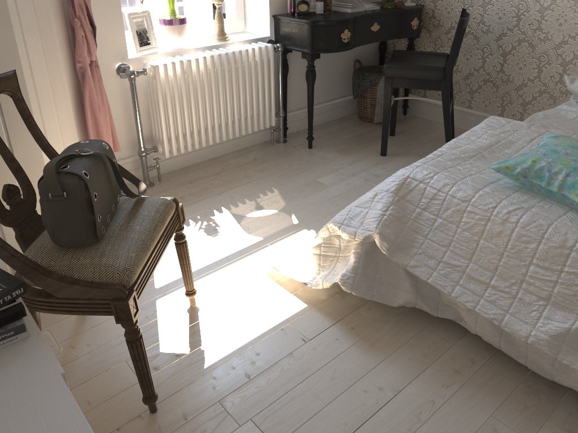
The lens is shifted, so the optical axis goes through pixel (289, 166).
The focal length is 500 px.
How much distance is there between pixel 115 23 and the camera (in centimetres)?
250

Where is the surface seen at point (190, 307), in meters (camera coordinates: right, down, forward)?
(-0.37, 0.53, 1.86)

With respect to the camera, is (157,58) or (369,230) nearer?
(369,230)

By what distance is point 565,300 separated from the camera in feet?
4.48

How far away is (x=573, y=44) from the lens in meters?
2.88

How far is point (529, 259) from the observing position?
4.74ft

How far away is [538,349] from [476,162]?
0.68 meters

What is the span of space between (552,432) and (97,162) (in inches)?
58.0

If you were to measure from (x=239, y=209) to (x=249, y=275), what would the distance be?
0.56 m

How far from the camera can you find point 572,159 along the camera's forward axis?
1.53 metres

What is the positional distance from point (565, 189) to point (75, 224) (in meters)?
1.40

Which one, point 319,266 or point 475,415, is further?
point 319,266

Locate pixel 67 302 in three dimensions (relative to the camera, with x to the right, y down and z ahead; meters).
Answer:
(-0.57, 0.35, 1.29)

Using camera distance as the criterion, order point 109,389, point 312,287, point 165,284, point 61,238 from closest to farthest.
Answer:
point 61,238
point 109,389
point 312,287
point 165,284

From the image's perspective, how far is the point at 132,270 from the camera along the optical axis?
1320mm

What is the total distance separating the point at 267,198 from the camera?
2642 mm

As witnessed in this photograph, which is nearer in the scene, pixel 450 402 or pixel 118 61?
pixel 450 402

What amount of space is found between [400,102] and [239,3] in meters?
1.31

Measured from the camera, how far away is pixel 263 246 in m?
2.23

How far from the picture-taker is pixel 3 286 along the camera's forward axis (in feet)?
3.66

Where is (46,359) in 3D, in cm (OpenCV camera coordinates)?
(-51, 41, 105)

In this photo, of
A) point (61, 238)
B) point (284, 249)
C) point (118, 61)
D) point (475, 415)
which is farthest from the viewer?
point (118, 61)

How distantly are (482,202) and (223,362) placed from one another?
978 millimetres
